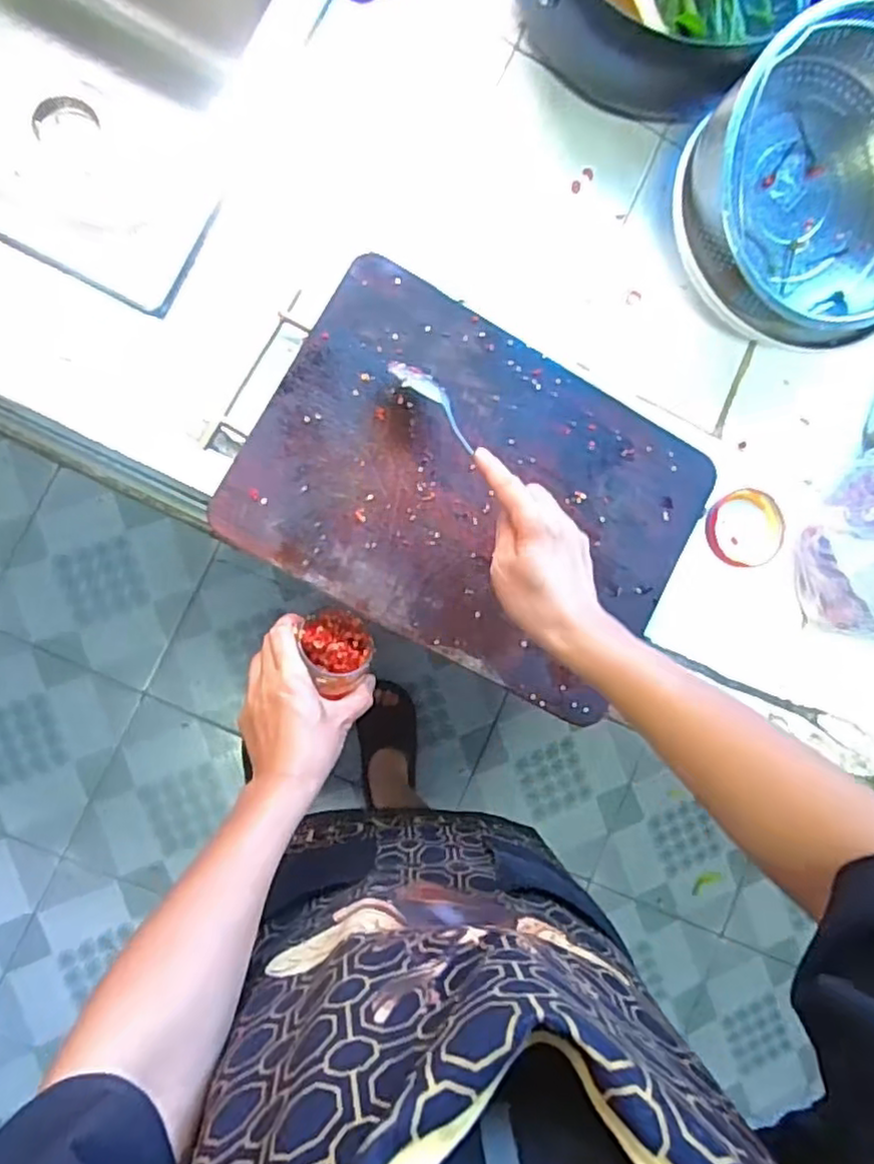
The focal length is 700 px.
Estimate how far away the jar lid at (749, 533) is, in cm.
61.0
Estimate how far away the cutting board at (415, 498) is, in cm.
55.4
